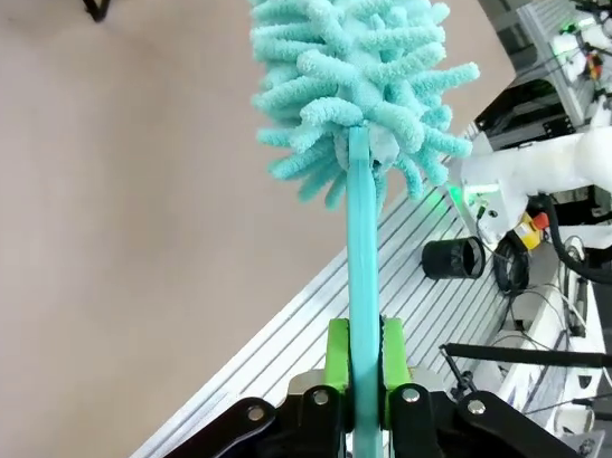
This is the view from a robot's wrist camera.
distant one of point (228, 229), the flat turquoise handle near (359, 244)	point (228, 229)
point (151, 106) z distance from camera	15.1 inches
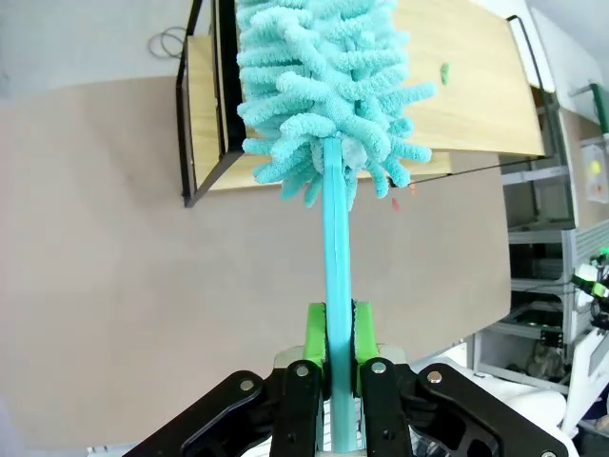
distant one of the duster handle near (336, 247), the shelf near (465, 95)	the shelf
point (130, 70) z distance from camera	49.0 inches
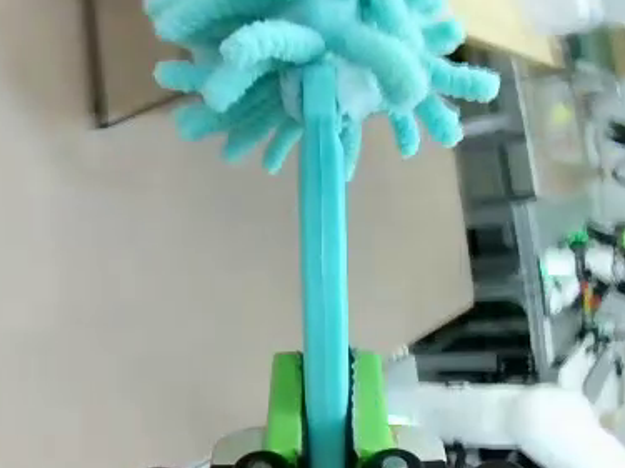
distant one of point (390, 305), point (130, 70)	point (390, 305)
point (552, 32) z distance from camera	23.3 inches
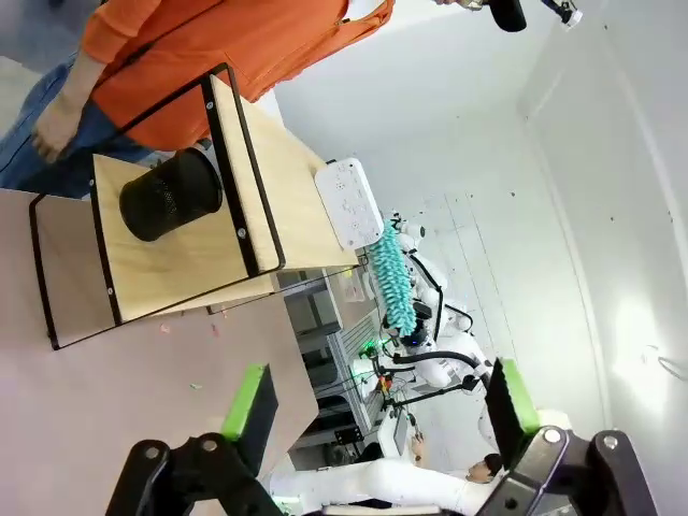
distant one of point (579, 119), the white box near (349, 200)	point (579, 119)
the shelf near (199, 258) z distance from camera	21.5 inches
